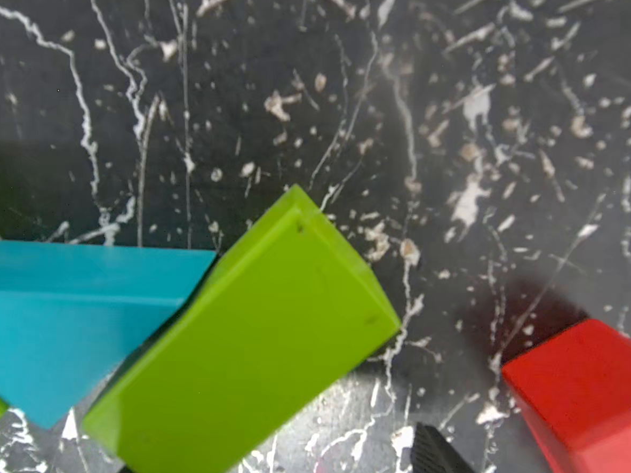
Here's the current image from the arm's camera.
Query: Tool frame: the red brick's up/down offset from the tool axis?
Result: It's 2 cm up.
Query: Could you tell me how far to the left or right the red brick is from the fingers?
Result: 7 cm right.
